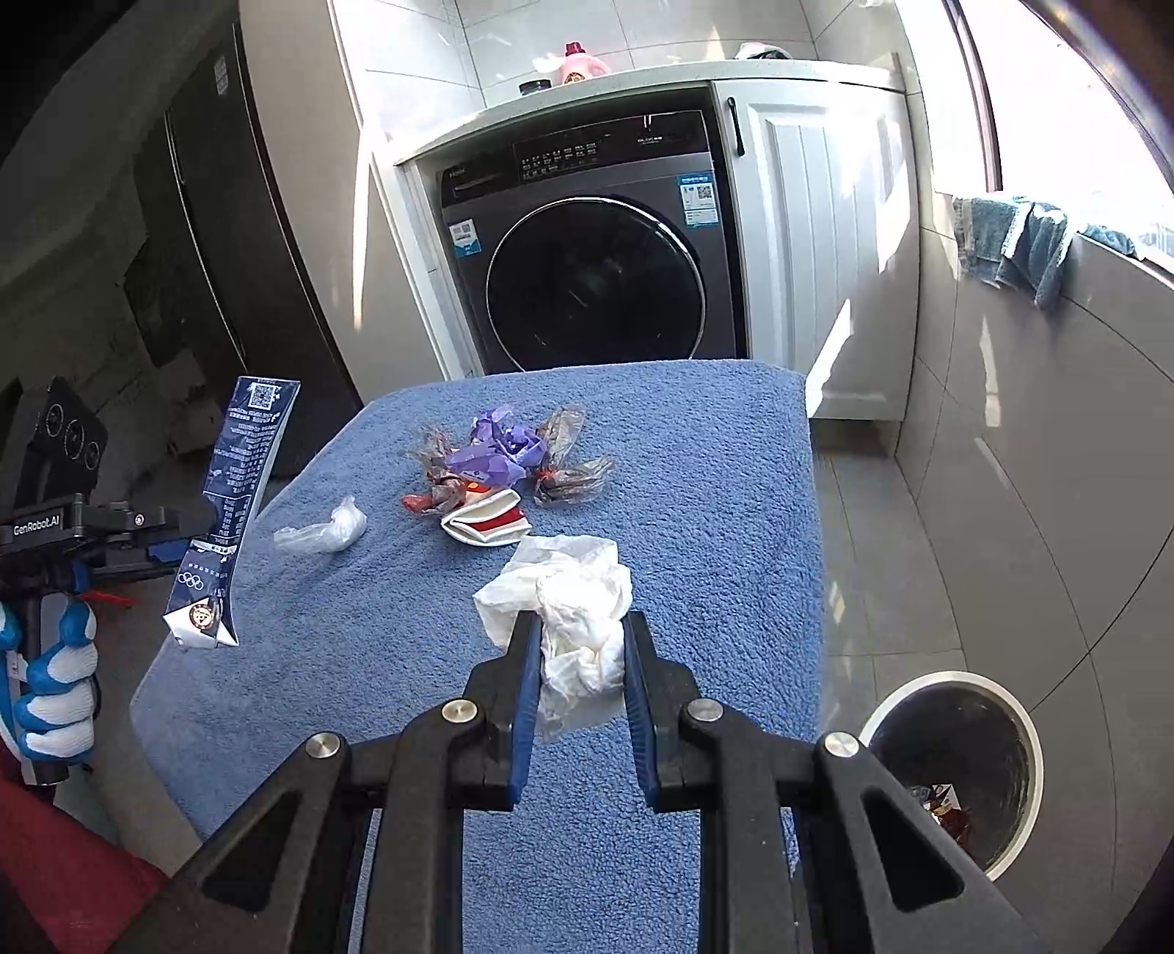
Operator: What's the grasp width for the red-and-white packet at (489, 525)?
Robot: 36 mm
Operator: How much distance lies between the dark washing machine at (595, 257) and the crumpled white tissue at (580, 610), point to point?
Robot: 878 mm
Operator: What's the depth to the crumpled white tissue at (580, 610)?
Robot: 110 mm
